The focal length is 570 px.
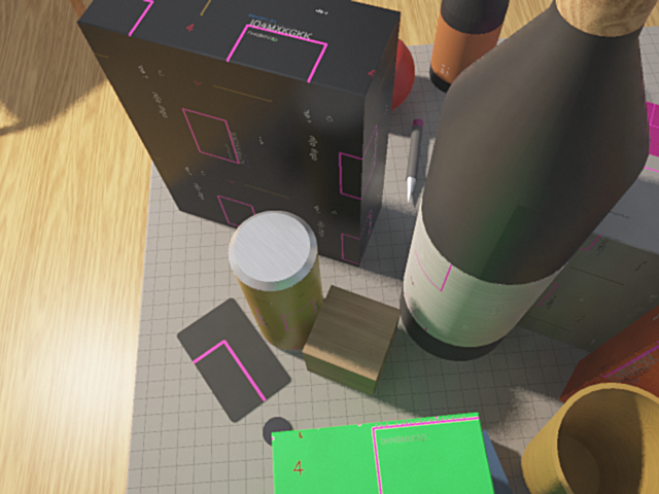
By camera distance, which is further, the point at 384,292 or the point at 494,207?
the point at 384,292

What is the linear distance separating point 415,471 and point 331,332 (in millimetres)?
156

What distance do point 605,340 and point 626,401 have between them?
0.081 metres

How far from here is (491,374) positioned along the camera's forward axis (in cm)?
42.9

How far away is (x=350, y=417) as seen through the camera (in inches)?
16.48

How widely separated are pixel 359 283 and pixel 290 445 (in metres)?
0.225

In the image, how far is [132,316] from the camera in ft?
3.943

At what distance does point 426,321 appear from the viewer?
1.278ft

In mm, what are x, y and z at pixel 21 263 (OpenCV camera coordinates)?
(-690, 38, 1265)

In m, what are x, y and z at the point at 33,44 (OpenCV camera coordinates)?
(-0.817, -0.559, 1.561)

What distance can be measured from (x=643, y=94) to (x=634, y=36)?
3.4 cm

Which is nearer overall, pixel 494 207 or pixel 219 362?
pixel 494 207

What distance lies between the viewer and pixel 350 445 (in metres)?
0.251

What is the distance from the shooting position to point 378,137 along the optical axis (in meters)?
0.362

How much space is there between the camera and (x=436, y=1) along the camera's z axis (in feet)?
5.197

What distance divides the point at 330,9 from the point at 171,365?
286 mm

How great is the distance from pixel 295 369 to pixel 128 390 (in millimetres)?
816

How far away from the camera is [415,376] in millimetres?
430

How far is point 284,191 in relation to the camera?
40.0 cm

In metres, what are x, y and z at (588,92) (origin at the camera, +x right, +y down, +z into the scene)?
(0.090, -0.054, 0.197)
